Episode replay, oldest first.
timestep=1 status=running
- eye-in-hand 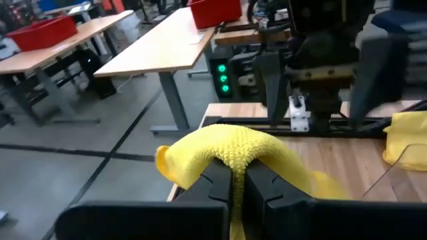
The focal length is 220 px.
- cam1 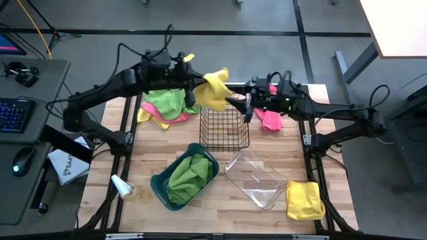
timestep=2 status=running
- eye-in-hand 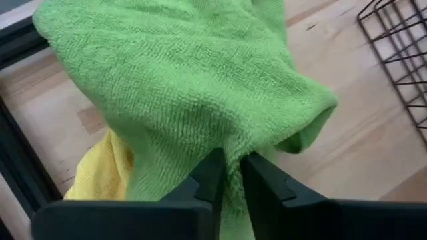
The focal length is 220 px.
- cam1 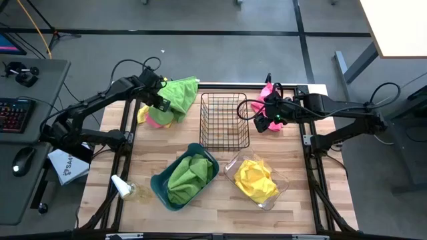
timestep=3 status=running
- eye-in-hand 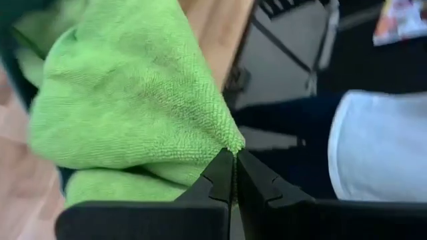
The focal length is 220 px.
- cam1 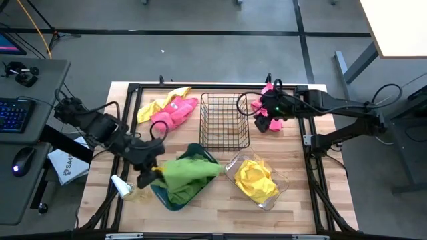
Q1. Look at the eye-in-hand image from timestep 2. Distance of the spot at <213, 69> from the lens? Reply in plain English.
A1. The spot at <213, 69> has a depth from the camera of 0.4 feet.

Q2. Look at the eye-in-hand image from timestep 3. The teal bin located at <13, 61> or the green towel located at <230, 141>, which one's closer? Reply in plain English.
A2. Between the teal bin located at <13, 61> and the green towel located at <230, 141>, the nearer to the camera turns out to be the green towel.

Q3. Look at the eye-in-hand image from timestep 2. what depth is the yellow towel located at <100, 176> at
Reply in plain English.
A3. Judging by eye, the yellow towel located at <100, 176> is 0.6 feet from the camera.

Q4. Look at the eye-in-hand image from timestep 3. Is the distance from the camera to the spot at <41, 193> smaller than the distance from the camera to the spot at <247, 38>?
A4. Yes

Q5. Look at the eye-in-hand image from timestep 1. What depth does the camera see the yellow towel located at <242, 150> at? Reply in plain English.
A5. The distance between the lens and the yellow towel located at <242, 150> is 0.3 feet.

